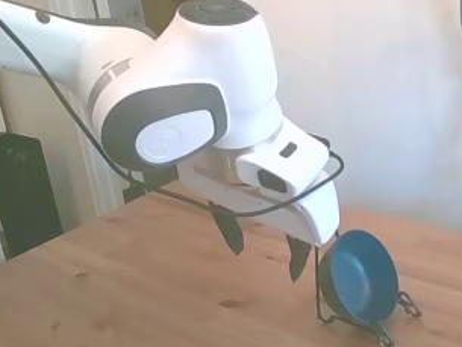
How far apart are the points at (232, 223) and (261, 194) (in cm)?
10.9
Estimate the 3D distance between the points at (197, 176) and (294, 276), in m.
0.162
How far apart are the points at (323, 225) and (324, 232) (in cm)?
1.0
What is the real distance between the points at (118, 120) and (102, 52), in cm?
9.6
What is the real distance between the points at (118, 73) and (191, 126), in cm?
7.9
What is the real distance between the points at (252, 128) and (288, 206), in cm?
10.1
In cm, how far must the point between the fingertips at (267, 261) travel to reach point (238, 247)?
4.1
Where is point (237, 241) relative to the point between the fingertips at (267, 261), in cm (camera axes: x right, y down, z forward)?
-3.8, -2.3, 0.7
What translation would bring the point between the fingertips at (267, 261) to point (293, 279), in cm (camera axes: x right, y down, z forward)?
3.1, 1.3, -3.4
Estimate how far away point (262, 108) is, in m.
0.561
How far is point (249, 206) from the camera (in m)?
0.647
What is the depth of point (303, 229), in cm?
61.1
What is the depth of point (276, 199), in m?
0.614
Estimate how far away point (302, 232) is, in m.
0.616
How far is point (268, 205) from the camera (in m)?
0.624
